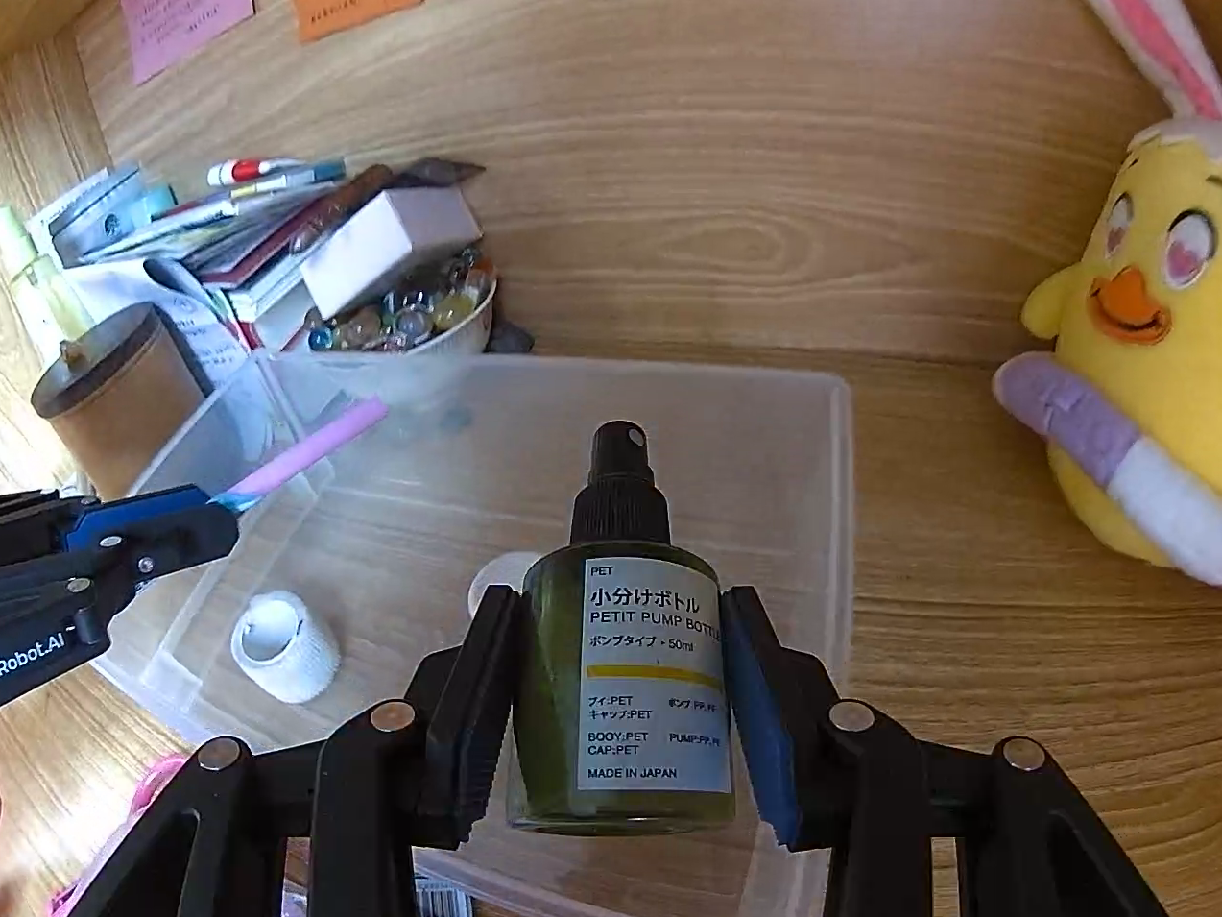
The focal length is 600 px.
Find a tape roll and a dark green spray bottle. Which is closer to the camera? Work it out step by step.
Tape roll: pixel (282, 651), depth ≈ 17.7 cm
Dark green spray bottle: pixel (618, 703), depth ≈ 8.5 cm
Depths: 8.5 < 17.7
Answer: dark green spray bottle
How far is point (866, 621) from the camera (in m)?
0.193
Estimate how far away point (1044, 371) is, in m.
0.172
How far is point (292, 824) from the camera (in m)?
0.062
